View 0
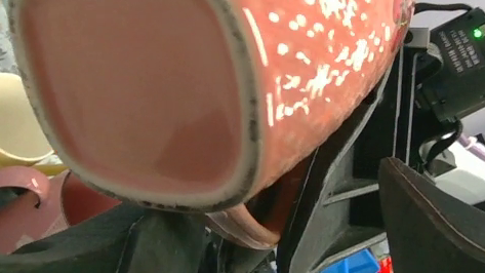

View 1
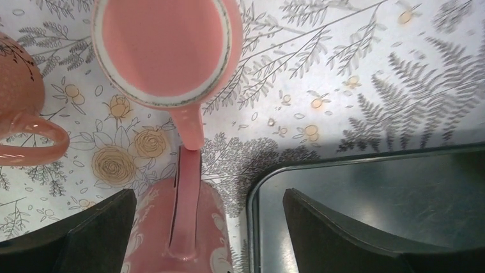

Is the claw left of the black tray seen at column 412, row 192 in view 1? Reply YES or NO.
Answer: YES
